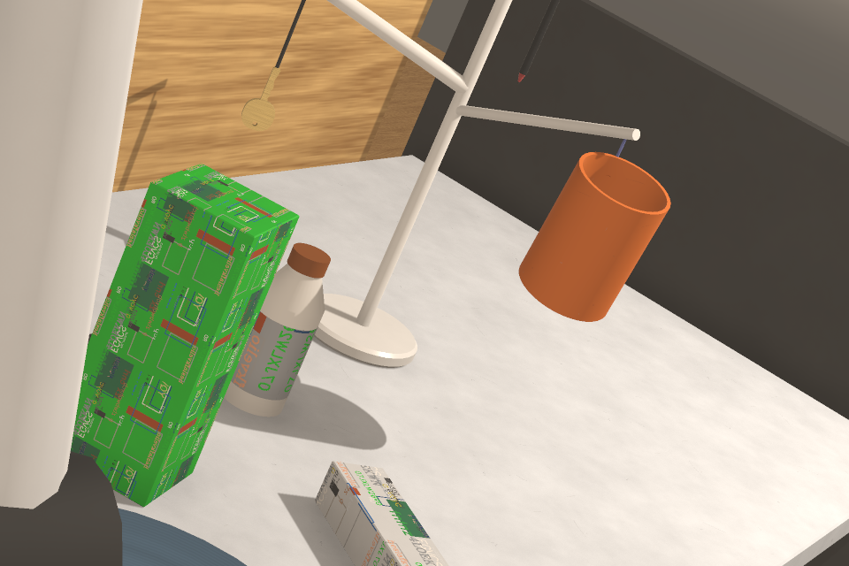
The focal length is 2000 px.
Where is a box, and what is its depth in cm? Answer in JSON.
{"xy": [176, 327], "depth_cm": 127.8}
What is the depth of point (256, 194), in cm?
131.7
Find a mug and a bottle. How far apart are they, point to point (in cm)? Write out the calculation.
Mug: at (593, 236), depth ≈ 146.3 cm
Bottle: at (281, 334), depth ≈ 148.1 cm
Offset in the image plane ≈ 24.1 cm
Depth offset = 148.1 - 146.3 = 1.8 cm
Distance = √(offset in the image plane² + depth offset²) = √(24.1² + 1.8²) = 24.2 cm
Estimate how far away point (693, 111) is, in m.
2.087
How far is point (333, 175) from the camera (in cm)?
208.4
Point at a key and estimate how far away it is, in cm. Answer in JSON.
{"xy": [261, 107], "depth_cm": 162.5}
